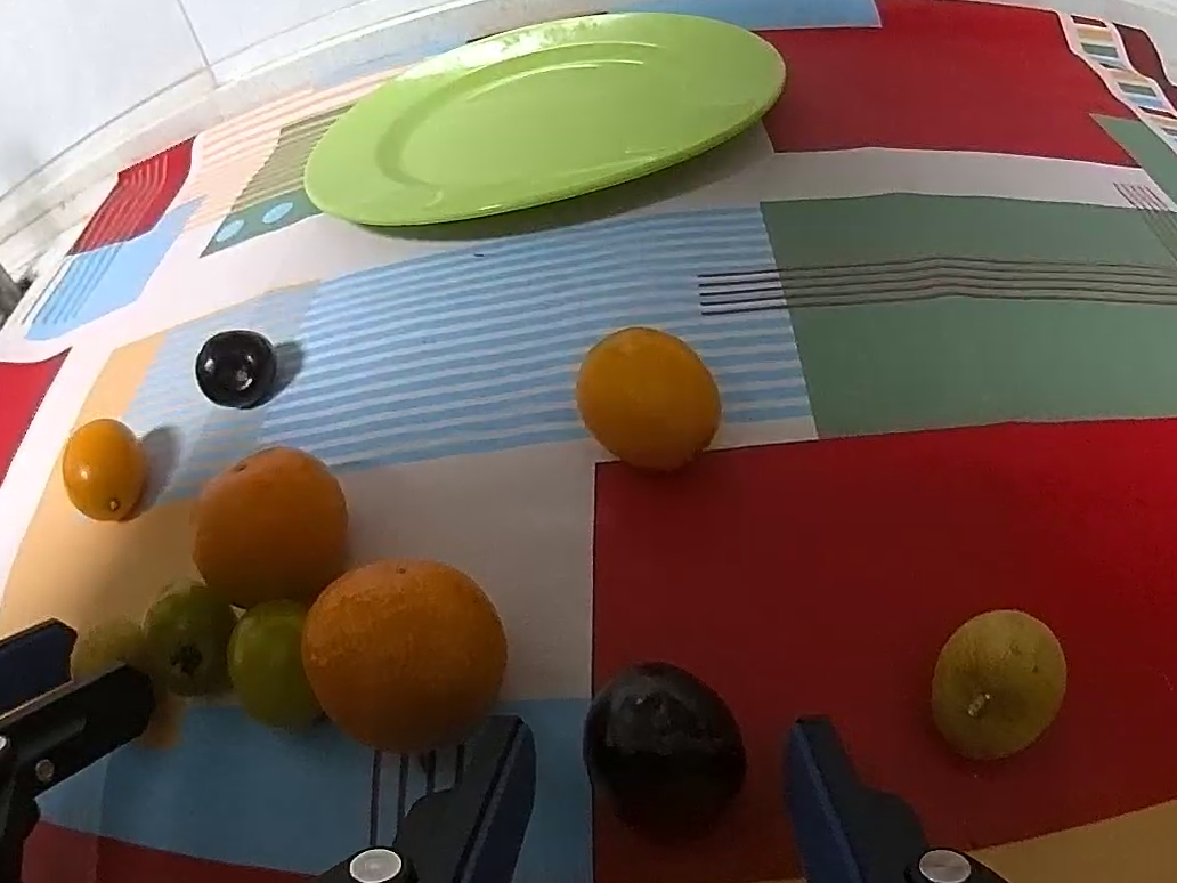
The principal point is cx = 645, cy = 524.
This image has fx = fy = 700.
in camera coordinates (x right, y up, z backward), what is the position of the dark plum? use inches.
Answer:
[-5.3, 2.2, -7.5]
